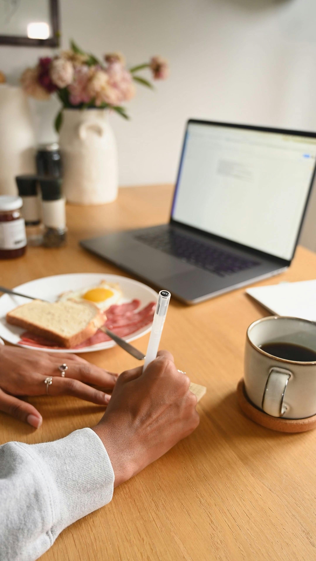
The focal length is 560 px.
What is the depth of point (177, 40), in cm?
140.6
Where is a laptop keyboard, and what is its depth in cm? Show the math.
Pixel: (197, 252)
Edges: (136, 235), (255, 266)
Apparent size = sqrt((255 - 136)^2 + (266 - 235)^2) = 123 px
True size ≈ 20.8 cm
Distance from the camera = focal length * true size / apparent size = 560 * 20.8 / 123 = 94.7 cm
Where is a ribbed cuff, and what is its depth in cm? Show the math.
Pixel: (76, 476)
Edges: (71, 523), (77, 430)
Apparent size = sqrt((77 - 71)^2 + (523 - 430)^2) = 93 px
True size ≈ 8.7 cm
Distance from the camera = focal length * true size / apparent size = 560 * 8.7 / 93 = 52.4 cm
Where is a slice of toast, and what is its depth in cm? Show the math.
Pixel: (59, 320)
Edges: (6, 317), (104, 322)
Apparent size = sqrt((104 - 6)^2 + (322 - 317)^2) = 98 px
True size ≈ 12.8 cm
Distance from the camera = focal length * true size / apparent size = 560 * 12.8 / 98 = 73.1 cm
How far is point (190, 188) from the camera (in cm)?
104.3
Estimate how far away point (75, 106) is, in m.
1.187
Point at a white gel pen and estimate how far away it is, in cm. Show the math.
Pixel: (157, 326)
Edges: (143, 371), (166, 290)
Apparent size = sqrt((166 - 143)^2 + (371 - 290)^2) = 84 px
True size ≈ 8.4 cm
Distance from the camera = focal length * true size / apparent size = 560 * 8.4 / 84 = 56.0 cm
